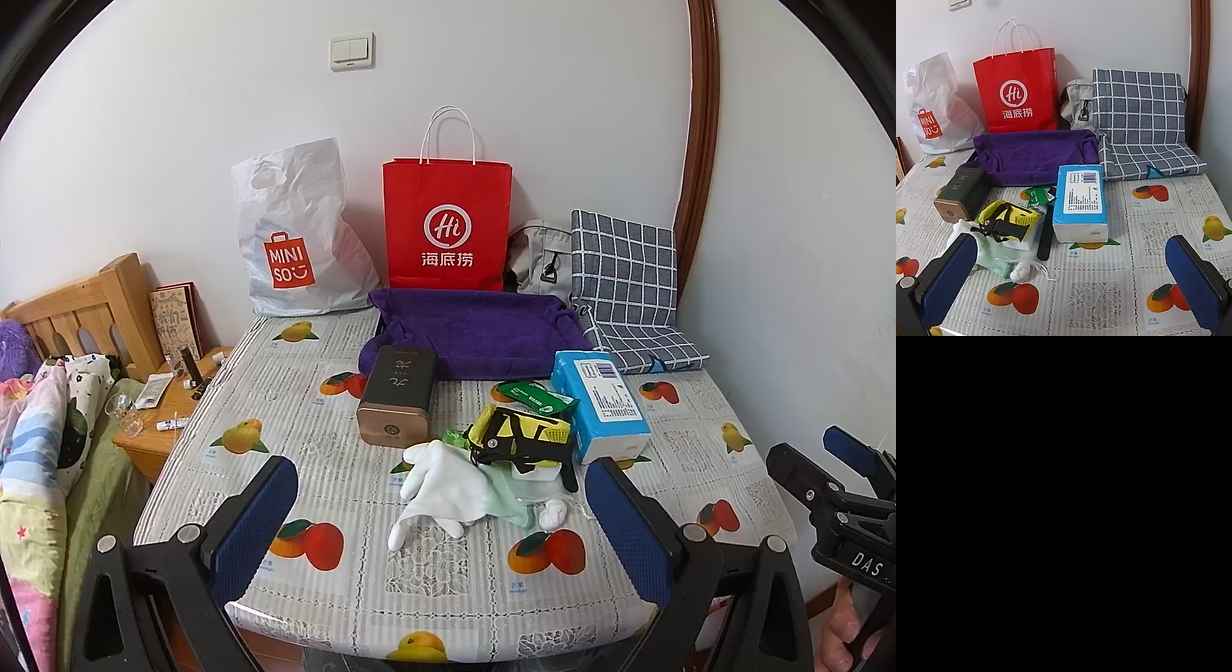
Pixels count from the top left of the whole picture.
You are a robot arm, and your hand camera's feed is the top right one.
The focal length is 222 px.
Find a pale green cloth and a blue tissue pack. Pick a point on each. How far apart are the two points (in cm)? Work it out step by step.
Pale green cloth: pixel (991, 257), depth ≈ 33.5 cm
Blue tissue pack: pixel (1081, 203), depth ≈ 37.8 cm
Difference in the image plane ≈ 17.5 cm
Depth difference = 37.8 − 33.5 = 4.3 cm
Total distance = √(difference in the image plane² + depth difference²) = √(17.5² + 4.3²) = 18.0 cm
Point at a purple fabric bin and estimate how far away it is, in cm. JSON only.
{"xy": [1037, 153], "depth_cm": 61.7}
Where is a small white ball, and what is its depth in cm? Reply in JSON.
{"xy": [1021, 271], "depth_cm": 31.5}
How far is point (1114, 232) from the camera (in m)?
0.390
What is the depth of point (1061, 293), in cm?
30.2
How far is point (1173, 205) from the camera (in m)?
0.432
